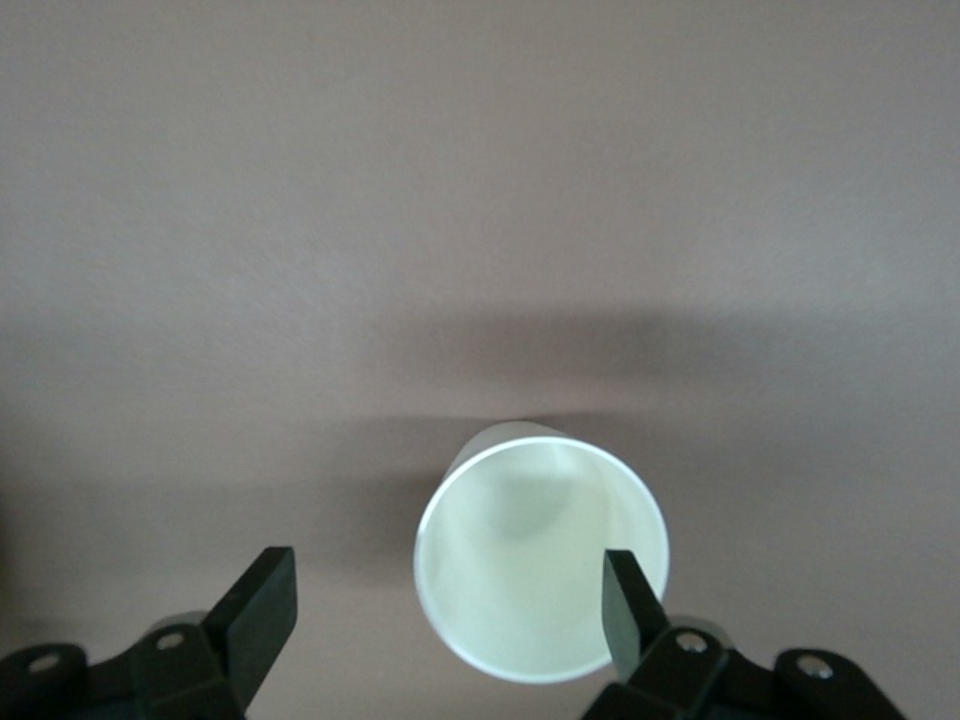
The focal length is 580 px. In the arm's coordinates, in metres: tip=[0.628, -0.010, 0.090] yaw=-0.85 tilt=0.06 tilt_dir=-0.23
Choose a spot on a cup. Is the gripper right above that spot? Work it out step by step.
Cup: at (525, 513)
Spot straight below the gripper: (450, 527)
Error right in the image ≈ 0.033 m
Error up in the image ≈ -0.008 m (measured in the arm's xy plane; from this camera angle, the point appears above the landing spot)
Image right, in the arm's axes = (cos(yaw), sin(yaw)) = (cos(-0.85), sin(-0.85)) = (0.660, -0.751)
Image up, in the arm's axes = (-sin(yaw), cos(yaw)) = (0.751, 0.660)
Move = error right × image right + error up × image up = 0.033 × (0.660, -0.751) + (-0.008) × (0.751, 0.660) = (0.016, -0.030) m
Goal = tip + move = (0.628, -0.010) + (0.016, -0.030) = (0.644, -0.040) m
Length of the move = √(0.016² + (-0.030)²) = 0.034 m
Lined up (within 0.02 m)? 0.034 ≥ 0.02, so no
